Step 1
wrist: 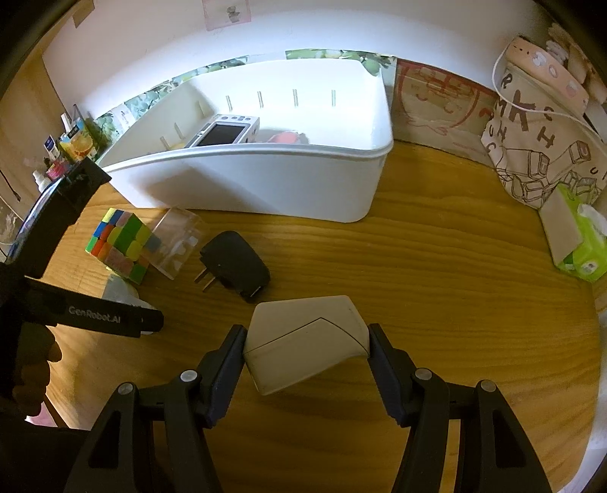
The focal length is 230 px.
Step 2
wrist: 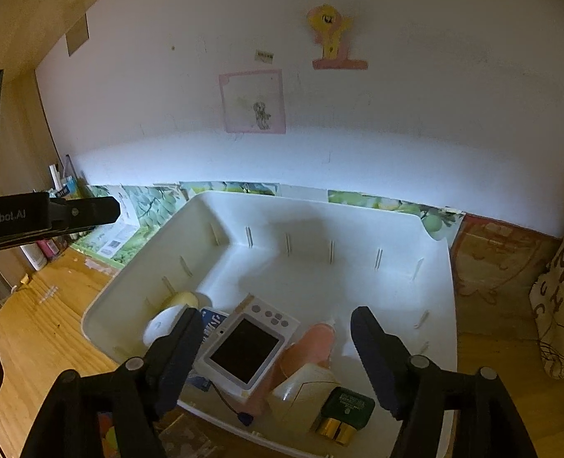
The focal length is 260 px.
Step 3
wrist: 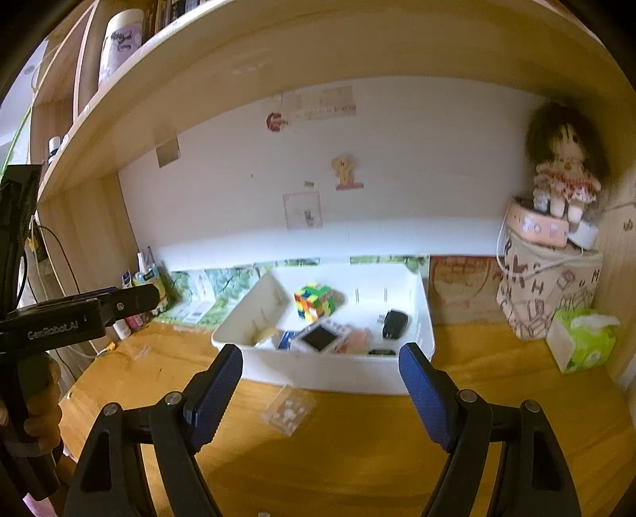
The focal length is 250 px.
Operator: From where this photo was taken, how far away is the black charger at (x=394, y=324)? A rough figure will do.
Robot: 40 centimeters.
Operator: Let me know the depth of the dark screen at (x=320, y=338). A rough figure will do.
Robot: 35 centimeters.
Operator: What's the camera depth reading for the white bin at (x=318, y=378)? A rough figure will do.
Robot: 31 centimeters.
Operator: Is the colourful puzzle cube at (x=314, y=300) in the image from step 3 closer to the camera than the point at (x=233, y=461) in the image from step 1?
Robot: No.
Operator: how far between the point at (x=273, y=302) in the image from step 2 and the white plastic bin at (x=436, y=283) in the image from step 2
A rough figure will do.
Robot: 18 centimeters.
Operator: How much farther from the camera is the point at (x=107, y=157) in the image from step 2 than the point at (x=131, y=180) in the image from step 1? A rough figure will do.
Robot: 19 centimeters.
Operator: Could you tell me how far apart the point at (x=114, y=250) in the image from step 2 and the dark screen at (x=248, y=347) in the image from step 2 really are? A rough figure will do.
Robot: 36 centimeters.
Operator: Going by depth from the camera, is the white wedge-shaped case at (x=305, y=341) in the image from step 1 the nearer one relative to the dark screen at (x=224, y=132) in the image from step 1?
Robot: Yes.
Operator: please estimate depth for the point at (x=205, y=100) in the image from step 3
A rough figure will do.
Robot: 36 centimeters.
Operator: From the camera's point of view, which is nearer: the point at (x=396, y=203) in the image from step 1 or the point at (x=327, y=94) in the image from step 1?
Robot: The point at (x=396, y=203) in the image from step 1.
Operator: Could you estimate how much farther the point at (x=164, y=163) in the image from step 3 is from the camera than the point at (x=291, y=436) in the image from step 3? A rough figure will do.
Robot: 19 centimeters.
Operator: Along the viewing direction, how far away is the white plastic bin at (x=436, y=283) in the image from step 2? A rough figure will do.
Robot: 21 centimeters.
